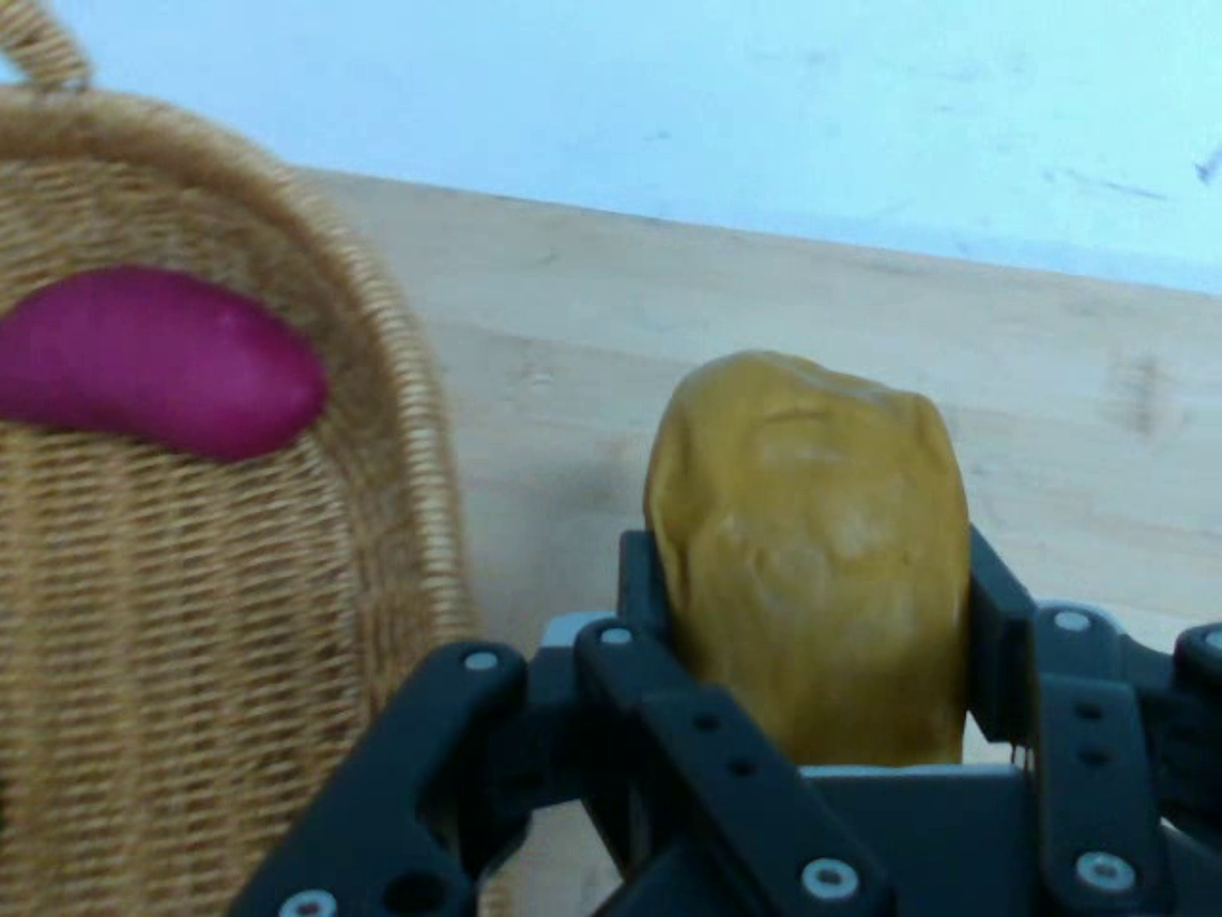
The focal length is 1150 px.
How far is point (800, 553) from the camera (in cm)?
16.6
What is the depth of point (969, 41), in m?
0.363
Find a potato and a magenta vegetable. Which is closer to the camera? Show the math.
Potato: at (808, 505), depth ≈ 16.9 cm
Magenta vegetable: at (167, 358), depth ≈ 30.5 cm
Depths: 16.9 < 30.5
Closer to the camera: potato
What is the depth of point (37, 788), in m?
0.324
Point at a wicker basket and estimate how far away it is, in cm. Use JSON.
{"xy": [210, 621], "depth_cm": 33.3}
